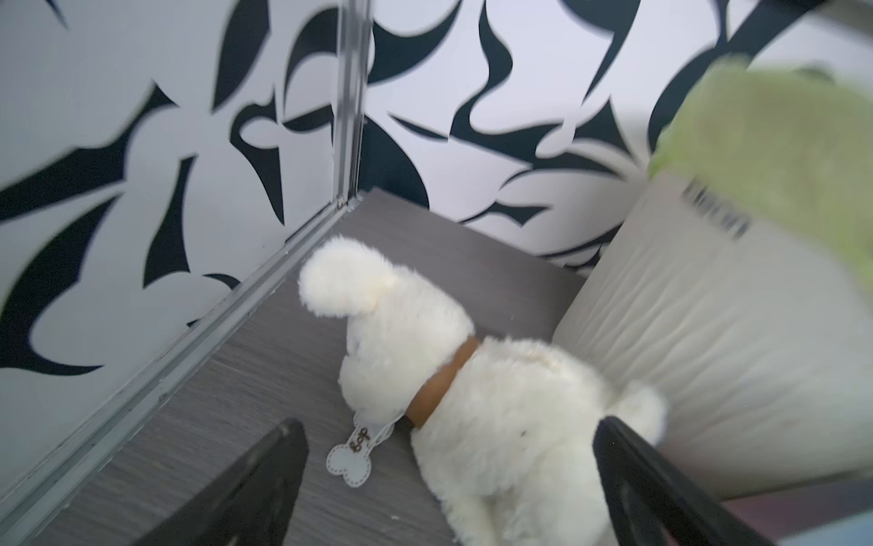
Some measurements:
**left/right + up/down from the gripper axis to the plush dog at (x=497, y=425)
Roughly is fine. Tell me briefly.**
Move the gripper 30 millimetres right and 70 millimetres down.

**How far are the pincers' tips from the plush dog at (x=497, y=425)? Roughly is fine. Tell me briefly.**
I estimate 94 millimetres.

